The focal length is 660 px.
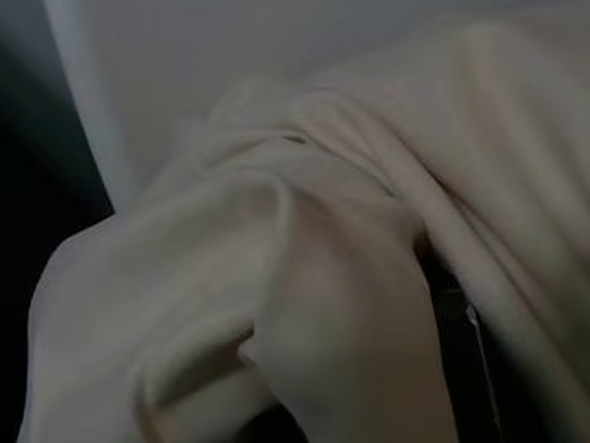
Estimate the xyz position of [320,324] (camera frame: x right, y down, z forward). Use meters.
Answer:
(0.003, 0.010, 0.062)

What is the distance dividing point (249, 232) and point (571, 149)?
0.150ft

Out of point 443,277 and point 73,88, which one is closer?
point 443,277

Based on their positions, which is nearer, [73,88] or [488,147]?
[488,147]

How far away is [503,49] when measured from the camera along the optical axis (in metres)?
0.10

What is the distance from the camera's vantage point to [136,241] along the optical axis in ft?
0.28

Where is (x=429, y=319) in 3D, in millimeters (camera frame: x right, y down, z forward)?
(14, 10, 69)

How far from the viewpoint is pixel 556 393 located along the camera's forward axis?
7.4 cm

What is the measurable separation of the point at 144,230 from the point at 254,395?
1.08 inches

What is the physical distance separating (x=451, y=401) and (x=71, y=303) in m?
0.05

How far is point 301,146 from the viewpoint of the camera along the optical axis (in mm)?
97

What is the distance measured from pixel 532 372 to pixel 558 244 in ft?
0.06

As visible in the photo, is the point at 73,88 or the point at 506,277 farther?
the point at 73,88

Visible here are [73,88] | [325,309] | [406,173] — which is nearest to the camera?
[325,309]

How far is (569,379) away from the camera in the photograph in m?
0.07

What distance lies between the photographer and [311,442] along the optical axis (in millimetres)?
62

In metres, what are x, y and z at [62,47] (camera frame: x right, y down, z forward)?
(-0.104, -0.078, 0.301)

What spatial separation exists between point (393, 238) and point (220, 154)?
34 millimetres

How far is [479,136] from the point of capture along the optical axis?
0.304 ft

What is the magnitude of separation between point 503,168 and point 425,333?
32mm

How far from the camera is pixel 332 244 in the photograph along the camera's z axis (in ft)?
0.23

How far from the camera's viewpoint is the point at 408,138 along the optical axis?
0.316 ft

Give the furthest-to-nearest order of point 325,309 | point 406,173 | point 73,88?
1. point 73,88
2. point 406,173
3. point 325,309
